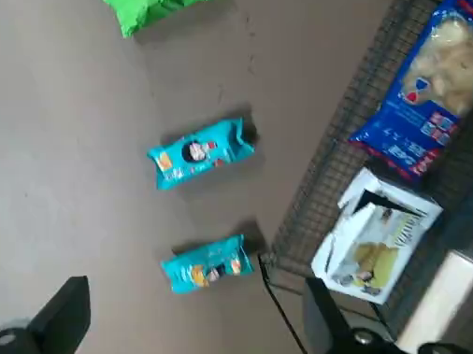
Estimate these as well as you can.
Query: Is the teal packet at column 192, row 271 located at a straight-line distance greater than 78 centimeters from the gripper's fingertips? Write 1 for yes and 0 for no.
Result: 0
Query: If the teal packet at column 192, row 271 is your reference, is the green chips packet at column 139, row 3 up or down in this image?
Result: up
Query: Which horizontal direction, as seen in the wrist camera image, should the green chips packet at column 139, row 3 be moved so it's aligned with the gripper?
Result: right
